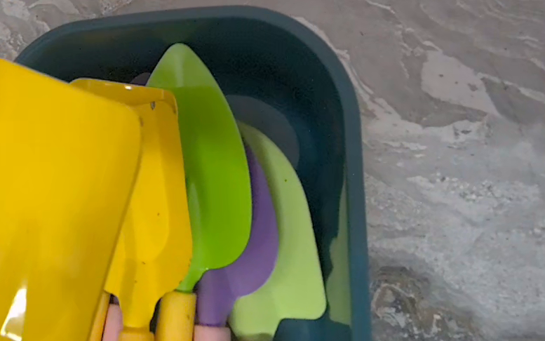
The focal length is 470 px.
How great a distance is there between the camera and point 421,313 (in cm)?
25.5

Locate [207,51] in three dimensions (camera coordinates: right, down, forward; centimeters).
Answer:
(-3.2, -5.5, 23.4)

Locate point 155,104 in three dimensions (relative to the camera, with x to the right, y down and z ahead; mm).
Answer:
(-52, -28, 210)

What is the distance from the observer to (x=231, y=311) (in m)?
0.239

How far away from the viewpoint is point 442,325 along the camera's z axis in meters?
0.255

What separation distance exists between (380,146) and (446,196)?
3.3 cm

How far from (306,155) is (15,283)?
0.167 metres

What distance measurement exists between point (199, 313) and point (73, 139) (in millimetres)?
136

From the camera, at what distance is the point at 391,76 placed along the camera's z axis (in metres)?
0.269

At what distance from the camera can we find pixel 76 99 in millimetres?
120

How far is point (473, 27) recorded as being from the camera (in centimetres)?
27.2

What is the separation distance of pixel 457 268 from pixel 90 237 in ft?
0.596

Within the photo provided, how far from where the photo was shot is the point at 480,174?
0.863ft

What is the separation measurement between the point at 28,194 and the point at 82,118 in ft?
0.081

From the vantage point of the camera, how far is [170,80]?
9.03 inches

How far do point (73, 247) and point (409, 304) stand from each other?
174 mm

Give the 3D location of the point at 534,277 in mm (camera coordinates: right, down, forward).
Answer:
(100, 40, 257)

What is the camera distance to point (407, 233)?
26.0cm
